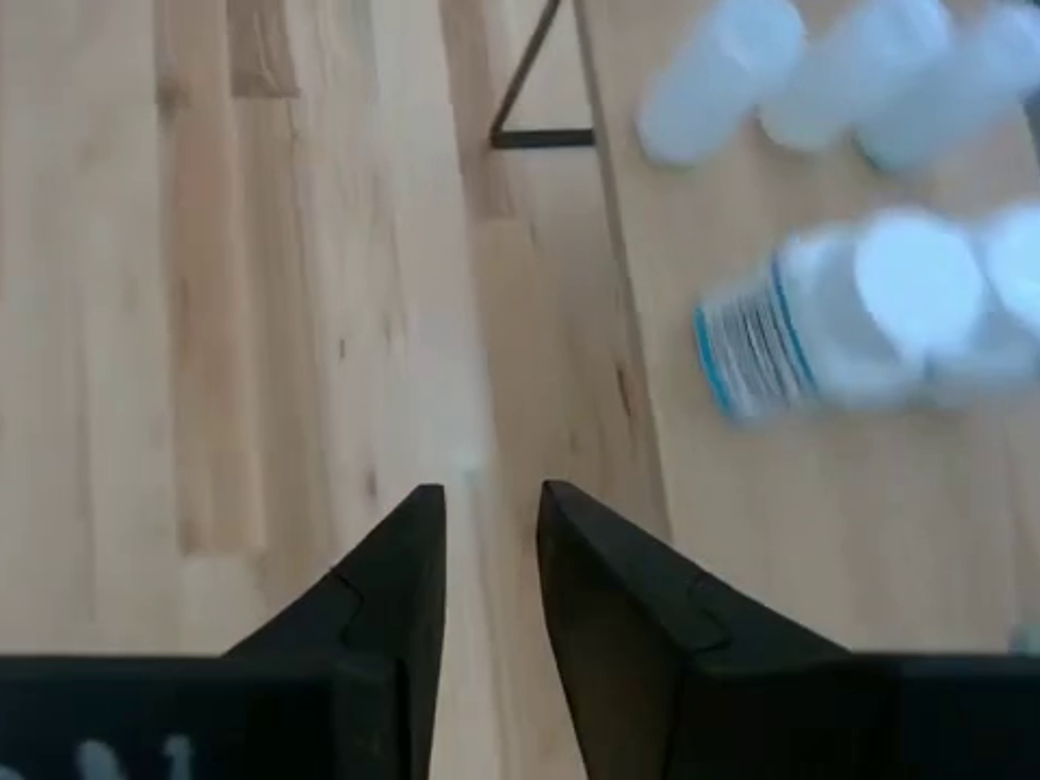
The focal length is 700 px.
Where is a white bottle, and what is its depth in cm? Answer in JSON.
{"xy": [737, 55], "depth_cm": 22.3}
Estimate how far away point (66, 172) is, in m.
0.387
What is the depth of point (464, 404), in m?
0.396
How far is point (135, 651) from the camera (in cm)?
34.7
